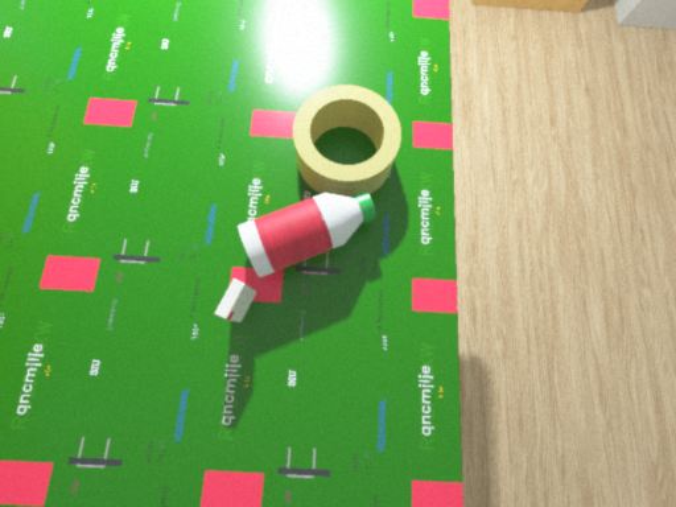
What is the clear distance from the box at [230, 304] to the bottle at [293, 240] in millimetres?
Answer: 13
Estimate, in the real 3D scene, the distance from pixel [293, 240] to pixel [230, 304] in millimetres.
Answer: 78
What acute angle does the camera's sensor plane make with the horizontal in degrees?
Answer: 14
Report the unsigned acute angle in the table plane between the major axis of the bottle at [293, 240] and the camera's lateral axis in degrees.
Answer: 23
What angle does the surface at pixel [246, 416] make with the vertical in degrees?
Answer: 90
